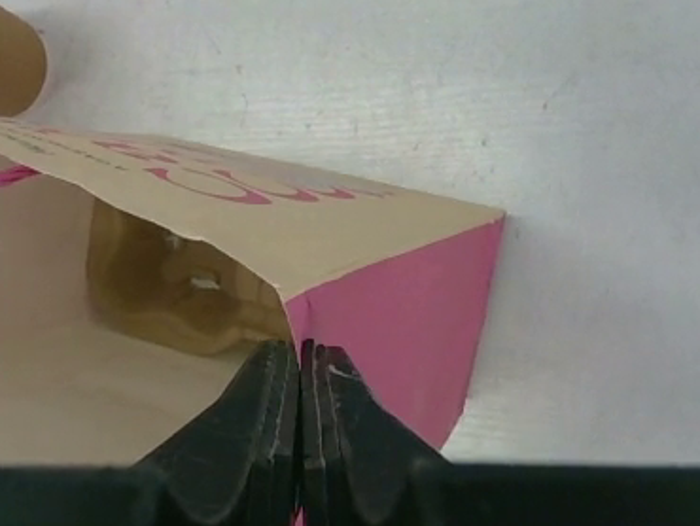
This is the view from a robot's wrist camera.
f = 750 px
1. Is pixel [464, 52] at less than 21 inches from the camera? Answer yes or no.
Yes.
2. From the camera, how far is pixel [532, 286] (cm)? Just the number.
40.0
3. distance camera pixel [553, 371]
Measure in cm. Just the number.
39.9
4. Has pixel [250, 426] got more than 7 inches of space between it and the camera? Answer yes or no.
No.
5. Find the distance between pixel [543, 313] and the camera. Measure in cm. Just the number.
39.9
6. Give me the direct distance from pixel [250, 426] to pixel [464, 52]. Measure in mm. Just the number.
340
